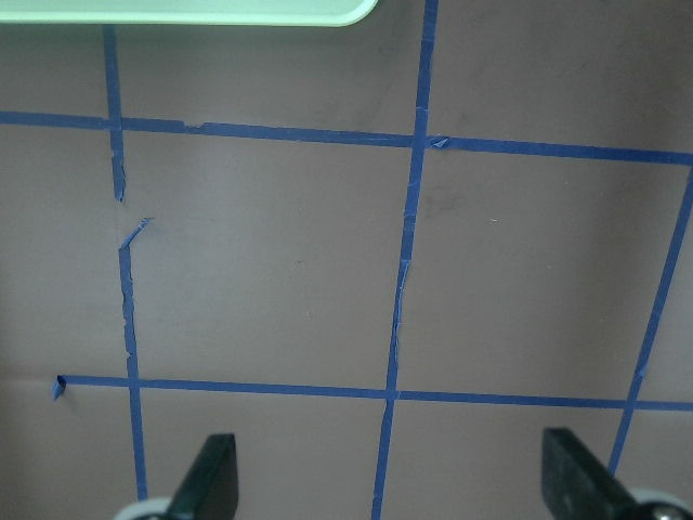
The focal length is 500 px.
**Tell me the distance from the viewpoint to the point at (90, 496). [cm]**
51.1

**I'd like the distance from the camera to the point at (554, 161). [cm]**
41.3

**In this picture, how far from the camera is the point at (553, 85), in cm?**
39.4

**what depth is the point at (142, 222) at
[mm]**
422

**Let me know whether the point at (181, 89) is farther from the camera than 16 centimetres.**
yes

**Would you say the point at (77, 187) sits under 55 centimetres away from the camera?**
yes

